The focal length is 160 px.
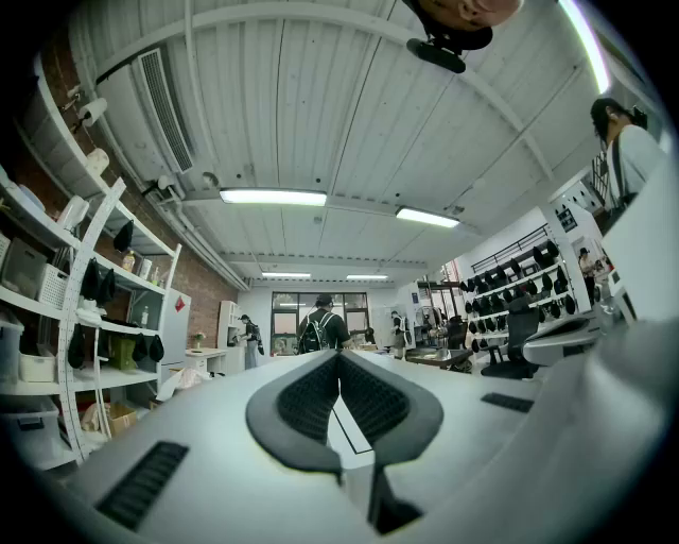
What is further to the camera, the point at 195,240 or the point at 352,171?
the point at 195,240

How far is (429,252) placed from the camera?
401.3 cm

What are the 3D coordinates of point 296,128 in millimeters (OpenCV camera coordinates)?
(-411, -1441, 1259)

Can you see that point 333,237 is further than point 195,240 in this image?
Yes

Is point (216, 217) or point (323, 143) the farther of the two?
point (216, 217)

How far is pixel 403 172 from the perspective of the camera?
1824 mm

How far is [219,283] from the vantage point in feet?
11.608

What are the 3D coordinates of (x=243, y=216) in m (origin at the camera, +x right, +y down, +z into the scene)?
(-1.547, -0.918, 2.341)

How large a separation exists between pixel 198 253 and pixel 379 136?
343.8 centimetres

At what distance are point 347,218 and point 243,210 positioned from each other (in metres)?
1.709

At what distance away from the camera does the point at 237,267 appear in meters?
4.067

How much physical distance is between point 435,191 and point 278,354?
566.0 centimetres

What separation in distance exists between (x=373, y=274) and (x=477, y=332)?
2.857 metres

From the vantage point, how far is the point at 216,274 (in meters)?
3.435

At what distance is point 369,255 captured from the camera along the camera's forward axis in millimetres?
4052

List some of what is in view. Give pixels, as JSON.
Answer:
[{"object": "backpack", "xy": [320, 330]}]

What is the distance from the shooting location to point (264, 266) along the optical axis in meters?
4.216

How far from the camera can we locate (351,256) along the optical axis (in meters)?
4.053
